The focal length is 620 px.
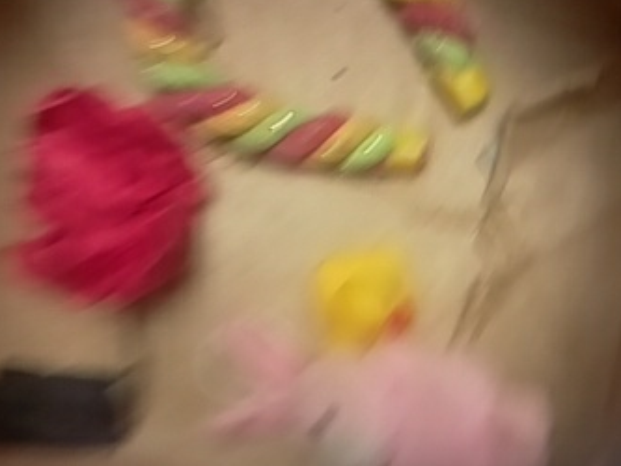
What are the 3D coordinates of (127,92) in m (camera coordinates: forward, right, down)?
(0.199, -0.056, -0.043)

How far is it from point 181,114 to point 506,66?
0.102 meters

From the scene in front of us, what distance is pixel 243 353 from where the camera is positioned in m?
0.197

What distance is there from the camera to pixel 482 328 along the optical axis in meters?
0.194

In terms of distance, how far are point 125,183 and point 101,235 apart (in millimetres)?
15

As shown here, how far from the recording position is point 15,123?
200 millimetres

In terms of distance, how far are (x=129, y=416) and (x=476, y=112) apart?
147 millimetres

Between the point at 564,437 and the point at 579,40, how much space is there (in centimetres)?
12.8

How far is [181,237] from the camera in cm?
17.2

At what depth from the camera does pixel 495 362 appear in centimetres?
19.1

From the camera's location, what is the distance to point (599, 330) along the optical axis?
18.9cm

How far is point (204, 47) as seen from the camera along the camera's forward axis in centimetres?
19.6

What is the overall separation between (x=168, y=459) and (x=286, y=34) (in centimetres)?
13.9

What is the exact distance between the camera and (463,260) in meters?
0.197

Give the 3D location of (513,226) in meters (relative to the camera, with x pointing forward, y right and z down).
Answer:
(0.196, 0.065, -0.003)

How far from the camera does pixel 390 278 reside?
186mm

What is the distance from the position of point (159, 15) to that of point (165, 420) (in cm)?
12.2

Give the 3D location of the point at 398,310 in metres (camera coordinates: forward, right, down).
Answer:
(0.183, 0.026, 0.023)
